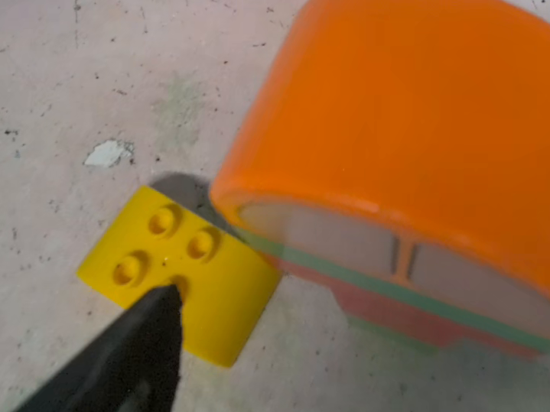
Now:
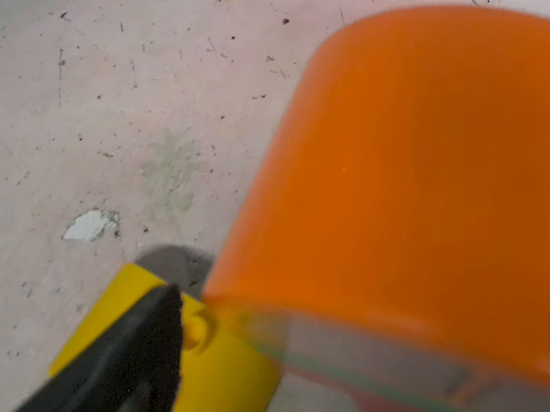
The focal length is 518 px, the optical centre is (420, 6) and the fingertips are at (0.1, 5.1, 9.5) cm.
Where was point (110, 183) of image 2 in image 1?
[125, 117]
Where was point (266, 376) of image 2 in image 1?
[264, 278]
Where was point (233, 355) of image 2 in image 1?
[236, 257]
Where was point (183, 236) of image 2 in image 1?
[190, 166]
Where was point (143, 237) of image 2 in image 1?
[155, 165]
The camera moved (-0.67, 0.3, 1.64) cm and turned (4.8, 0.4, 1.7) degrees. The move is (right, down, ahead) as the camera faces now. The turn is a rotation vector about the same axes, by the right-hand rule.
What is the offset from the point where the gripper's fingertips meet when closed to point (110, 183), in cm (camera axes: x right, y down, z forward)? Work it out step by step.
In image 1: (125, 117)
Lens distortion: small, but non-square pixels can throw off triangulation
Depth by eye ≈ 19.9 cm
Right of the camera ≈ -12.0 cm
Down from the camera ≈ 6.3 cm
Offset = (right, down, depth) - fingertips = (-12.0, 6.3, 19.9) - (0.1, 5.1, 9.5) = (-12.1, 1.2, 10.4) cm
Is that point where the fingertips would close? no
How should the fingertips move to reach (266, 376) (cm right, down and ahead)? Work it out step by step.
In image 1: (264, 278)
Lens distortion: small, but non-square pixels can throw off triangulation
Depth by eye ≈ 15.5 cm
Right of the camera ≈ -4.6 cm
Down from the camera ≈ 10.3 cm
Offset = (right, down, depth) - fingertips = (-4.6, 10.3, 15.5) - (0.1, 5.1, 9.5) = (-4.7, 5.2, 6.0) cm
Is that point where the fingertips would close? no
